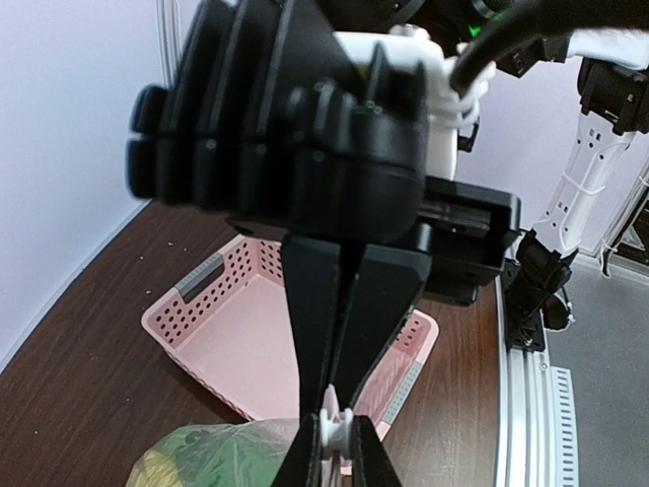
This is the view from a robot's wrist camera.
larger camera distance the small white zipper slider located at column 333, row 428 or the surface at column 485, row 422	surface at column 485, row 422
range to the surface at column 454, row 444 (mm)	350
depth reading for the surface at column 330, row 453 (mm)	83
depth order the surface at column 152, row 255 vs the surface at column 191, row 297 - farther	surface at column 152, row 255
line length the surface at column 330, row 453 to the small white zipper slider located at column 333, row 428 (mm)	7
